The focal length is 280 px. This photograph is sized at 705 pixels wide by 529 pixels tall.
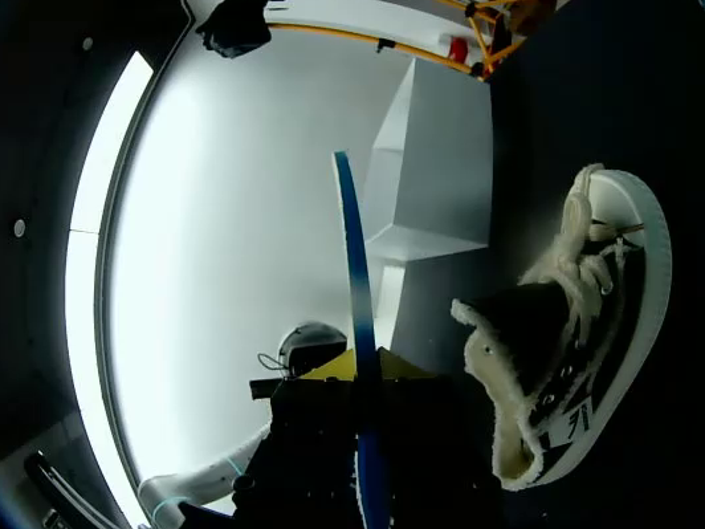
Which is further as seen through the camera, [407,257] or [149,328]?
[149,328]

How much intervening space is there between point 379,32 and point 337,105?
84.5 cm

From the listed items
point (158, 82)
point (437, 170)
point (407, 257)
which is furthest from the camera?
point (158, 82)

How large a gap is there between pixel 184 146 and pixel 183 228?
0.541m

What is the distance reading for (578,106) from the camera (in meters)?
0.180

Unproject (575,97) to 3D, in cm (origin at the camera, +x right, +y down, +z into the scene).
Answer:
(23.1, -17.2, 18.1)

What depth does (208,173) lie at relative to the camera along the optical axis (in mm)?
1480

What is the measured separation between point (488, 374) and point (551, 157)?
235 mm

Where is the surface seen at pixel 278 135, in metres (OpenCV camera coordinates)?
(-0.452, -0.766, 1.518)

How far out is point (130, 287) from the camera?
1.443 m

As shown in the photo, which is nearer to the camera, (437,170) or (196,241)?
(437,170)

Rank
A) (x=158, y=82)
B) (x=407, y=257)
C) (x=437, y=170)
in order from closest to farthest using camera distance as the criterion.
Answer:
(x=437, y=170)
(x=407, y=257)
(x=158, y=82)

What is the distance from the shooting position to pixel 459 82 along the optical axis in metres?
0.354

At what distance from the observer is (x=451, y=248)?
417 millimetres

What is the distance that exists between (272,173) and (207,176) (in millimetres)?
420

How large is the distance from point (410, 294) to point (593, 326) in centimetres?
53.5

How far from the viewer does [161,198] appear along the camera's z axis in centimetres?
145.0

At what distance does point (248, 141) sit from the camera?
150.0 cm

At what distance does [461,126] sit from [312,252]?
1278 mm

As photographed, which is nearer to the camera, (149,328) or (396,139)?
(396,139)

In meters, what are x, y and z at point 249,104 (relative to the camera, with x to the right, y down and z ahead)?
(-0.674, -1.011, 1.492)

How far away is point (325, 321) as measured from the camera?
1585mm

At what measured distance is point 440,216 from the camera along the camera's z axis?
0.341 m
